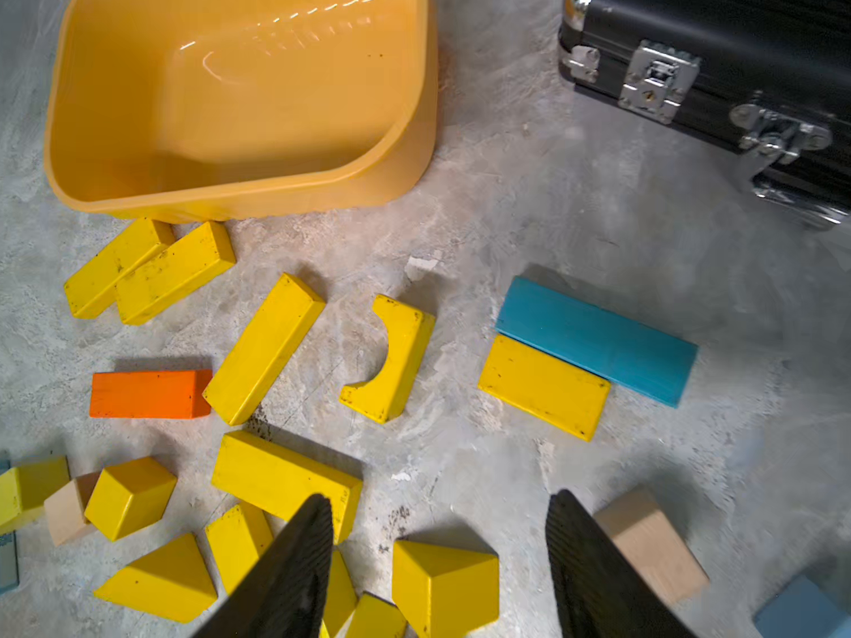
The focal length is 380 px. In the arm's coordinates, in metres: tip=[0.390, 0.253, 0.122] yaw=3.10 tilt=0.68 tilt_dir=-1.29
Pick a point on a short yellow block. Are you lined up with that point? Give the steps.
Short yellow block: pixel (535, 381)
Spot straight below the gripper: (481, 434)
Error right in the image ≈ 0.029 m
Error up in the image ≈ 0.027 m
Image right, in the arm's axes = (cos(yaw), sin(yaw)) = (cos(3.10), sin(3.10)) = (-0.999, 0.042)
Image up, in the arm's axes = (-sin(yaw), cos(yaw)) = (-0.042, -0.999)
Move = error right * image right + error up * image up = 0.029 * (-0.999, 0.042) + 0.027 * (-0.042, -0.999) = (-0.030, -0.026) m
New position = tip + move = (0.390, 0.253) + (-0.030, -0.026) = (0.360, 0.227) m
Length of the move = sqrt((-0.030)^2 + (-0.026)^2) = 0.040 m
Lined up (within 0.02 m)? 0.040 >= 0.02, so no
